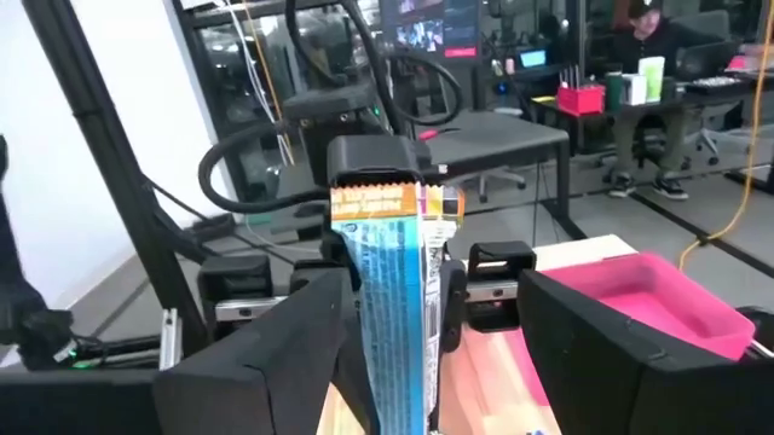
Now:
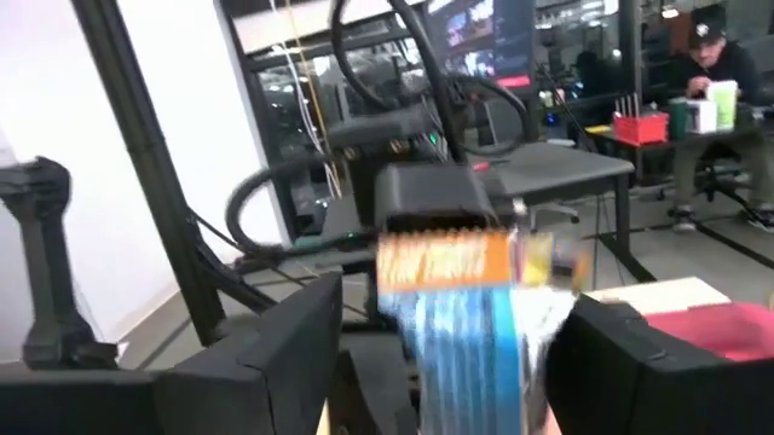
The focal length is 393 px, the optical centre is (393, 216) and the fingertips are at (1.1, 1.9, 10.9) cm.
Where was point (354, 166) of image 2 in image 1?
[309, 133]
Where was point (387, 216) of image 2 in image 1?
[337, 175]
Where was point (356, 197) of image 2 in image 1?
[310, 162]
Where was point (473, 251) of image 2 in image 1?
[394, 196]
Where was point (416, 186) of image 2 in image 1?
[360, 152]
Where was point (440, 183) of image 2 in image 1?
[380, 149]
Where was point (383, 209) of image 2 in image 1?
[334, 170]
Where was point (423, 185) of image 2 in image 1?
[366, 151]
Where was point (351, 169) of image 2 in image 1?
[305, 136]
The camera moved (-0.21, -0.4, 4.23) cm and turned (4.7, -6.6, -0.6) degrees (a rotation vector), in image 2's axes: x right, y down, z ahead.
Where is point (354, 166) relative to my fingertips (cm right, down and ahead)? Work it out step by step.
Match in image 1: (309, 133)
Lens distortion: small
Corrected for the turn = (309, 133) rotated by (-4.7, 6.6, 0.6) degrees = (357, 167)
Shift in x = 357 - 354 = 3 px, too small to triangulate
Estimated depth: about 22.6 cm
Right of the camera = (x - centre x) * depth / focal length = (354 - 393) * 22.6 / 393 = -2.2 cm
Down from the camera = (y - centre y) * depth / focal length = (166 - 216) * 22.6 / 393 = -2.9 cm
Offset = (right, down, depth) - fingertips = (-2.2, -2.9, 22.6) - (1.1, 1.9, 10.9) = (-3.3, -4.8, 11.7) cm
Between the fingers? no
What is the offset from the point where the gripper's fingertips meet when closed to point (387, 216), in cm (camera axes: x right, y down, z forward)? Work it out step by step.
Match in image 1: (337, 175)
Lens distortion: small
Corrected for the turn = (337, 175) rotated by (-4.7, 6.6, 0.6) degrees = (383, 207)
Shift in y = 207 - 216 = -9 px, too small to triangulate
Estimated depth: about 16.2 cm
Right of the camera = (x - centre x) * depth / focal length = (387 - 393) * 16.2 / 393 = -0.2 cm
Down from the camera = (y - centre y) * depth / focal length = (216 - 216) * 16.2 / 393 = 0.0 cm
Offset = (right, down, depth) - fingertips = (-0.2, 0.0, 16.2) - (1.1, 1.9, 10.9) = (-1.3, -1.9, 5.3) cm
Between the fingers? no
